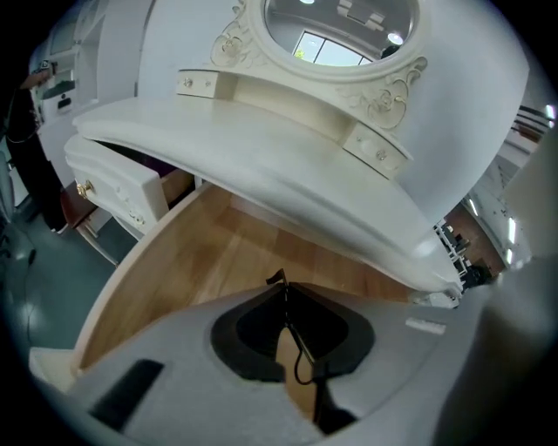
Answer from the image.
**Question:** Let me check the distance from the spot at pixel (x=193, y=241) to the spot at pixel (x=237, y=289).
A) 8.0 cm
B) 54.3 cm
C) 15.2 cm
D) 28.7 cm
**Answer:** A

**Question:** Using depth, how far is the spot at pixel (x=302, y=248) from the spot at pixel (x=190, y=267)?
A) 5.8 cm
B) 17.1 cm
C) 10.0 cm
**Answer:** B

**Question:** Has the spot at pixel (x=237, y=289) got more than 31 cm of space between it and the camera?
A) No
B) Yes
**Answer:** A

